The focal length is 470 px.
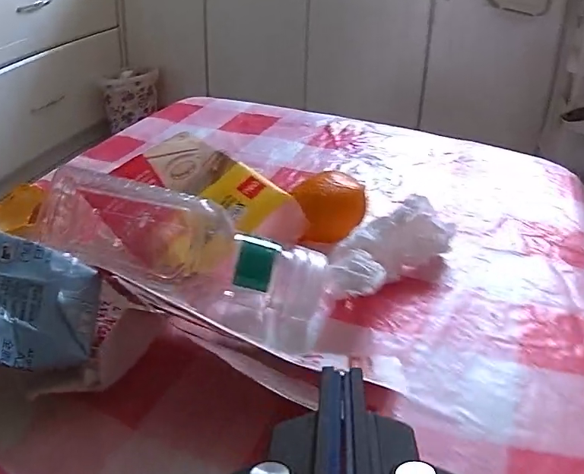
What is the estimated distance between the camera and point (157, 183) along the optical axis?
307mm

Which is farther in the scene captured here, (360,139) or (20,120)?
(20,120)

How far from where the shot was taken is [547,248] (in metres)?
0.321

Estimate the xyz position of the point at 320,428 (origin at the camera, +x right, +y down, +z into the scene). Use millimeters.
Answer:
(5, 39, 91)

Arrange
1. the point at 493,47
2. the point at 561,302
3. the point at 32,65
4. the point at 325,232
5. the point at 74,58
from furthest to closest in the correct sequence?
the point at 74,58 > the point at 32,65 > the point at 493,47 > the point at 325,232 > the point at 561,302

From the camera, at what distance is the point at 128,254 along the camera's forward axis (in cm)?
22.7

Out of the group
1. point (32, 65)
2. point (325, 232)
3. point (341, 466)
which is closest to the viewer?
point (341, 466)

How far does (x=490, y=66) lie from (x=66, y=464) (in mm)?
1310

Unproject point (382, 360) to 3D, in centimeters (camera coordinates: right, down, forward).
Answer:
(4.7, 6.5, 23.8)

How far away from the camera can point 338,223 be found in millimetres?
329

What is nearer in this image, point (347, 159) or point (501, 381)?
point (501, 381)

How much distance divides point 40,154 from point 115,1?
24.51 inches

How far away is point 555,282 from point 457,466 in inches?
6.69

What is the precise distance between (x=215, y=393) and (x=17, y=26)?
1.435m

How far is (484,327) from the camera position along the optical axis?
0.836ft

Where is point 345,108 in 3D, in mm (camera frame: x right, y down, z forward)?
(161, -404, 1424)

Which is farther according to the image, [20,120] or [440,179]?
[20,120]

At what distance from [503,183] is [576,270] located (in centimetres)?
13.3

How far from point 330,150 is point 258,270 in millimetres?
260

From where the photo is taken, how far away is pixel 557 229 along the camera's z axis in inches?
13.57

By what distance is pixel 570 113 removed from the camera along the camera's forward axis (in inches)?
34.57

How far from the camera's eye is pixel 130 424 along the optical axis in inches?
8.00

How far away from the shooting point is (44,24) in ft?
4.105
